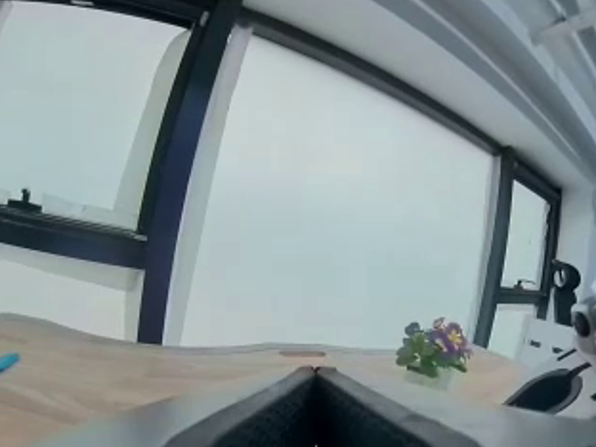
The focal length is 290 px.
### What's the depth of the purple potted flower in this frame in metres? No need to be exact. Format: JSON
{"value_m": 0.45}

